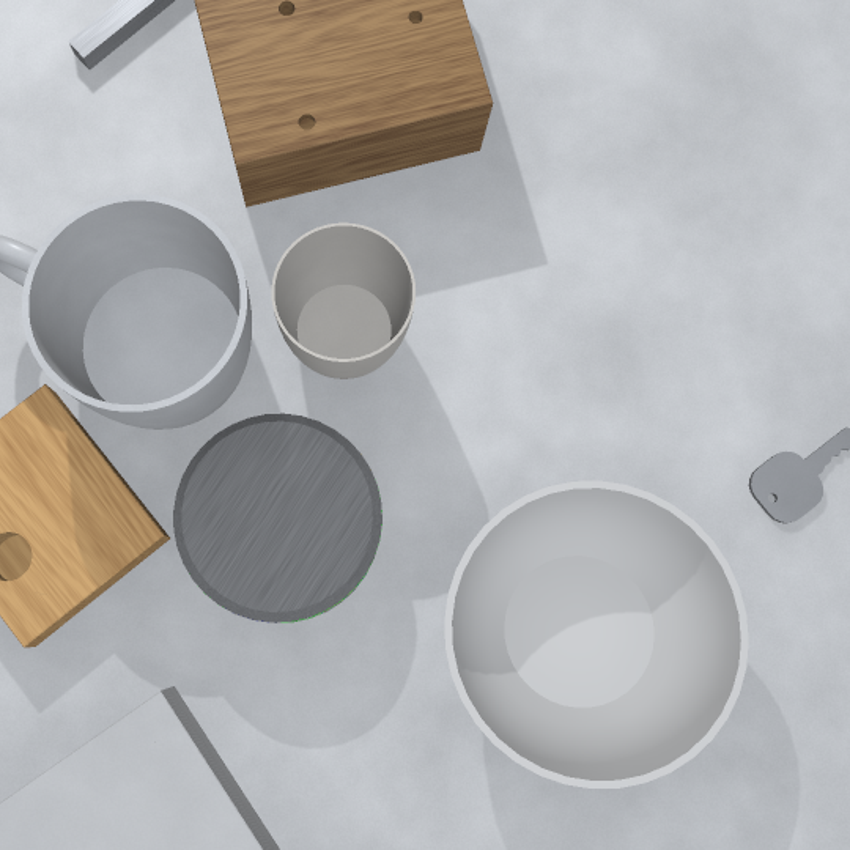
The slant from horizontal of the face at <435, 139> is 90 deg.
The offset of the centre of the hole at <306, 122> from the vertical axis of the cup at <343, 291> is 3.1 inches.
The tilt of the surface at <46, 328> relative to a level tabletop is 88 deg.
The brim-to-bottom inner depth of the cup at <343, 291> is 2.3 inches.
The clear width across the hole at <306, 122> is 0.3 inches.
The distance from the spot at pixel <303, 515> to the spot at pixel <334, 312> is 3.9 inches.
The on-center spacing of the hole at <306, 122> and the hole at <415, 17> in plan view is 2.6 inches.
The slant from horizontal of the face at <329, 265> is 81 deg.
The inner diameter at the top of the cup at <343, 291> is 2.1 inches.
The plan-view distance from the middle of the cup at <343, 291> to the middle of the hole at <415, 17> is 5.1 inches.
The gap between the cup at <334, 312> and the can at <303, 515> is 0.8 inches.
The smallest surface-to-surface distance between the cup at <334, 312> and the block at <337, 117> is 1.6 inches.
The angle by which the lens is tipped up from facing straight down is 11 deg.
